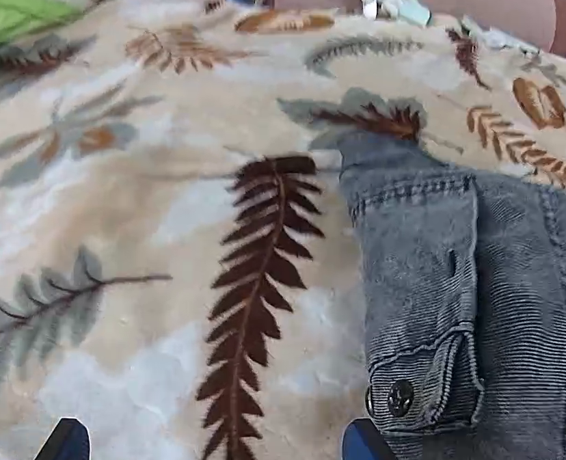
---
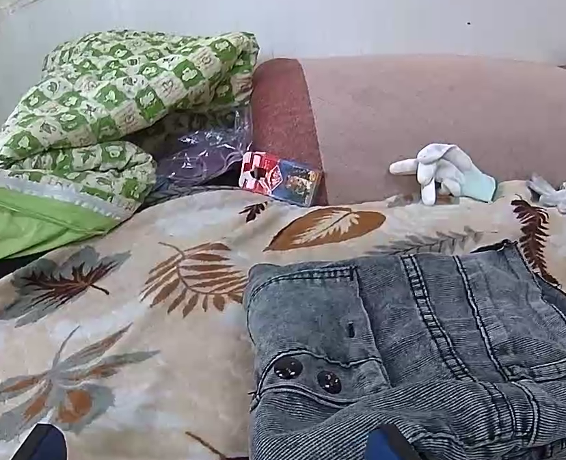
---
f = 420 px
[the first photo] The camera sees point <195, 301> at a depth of 208 mm.
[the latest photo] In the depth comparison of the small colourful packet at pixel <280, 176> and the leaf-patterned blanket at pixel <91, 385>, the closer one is the leaf-patterned blanket.
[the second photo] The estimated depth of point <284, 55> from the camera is 845 mm.
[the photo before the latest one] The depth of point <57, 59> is 419 mm.
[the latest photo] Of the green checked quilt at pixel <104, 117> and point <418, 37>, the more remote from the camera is point <418, 37>.
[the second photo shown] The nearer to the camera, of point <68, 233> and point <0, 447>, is point <0, 447>.
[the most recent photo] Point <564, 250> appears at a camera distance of 424 mm.
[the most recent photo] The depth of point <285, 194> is 624 mm.
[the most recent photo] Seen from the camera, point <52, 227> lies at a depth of 471 mm.
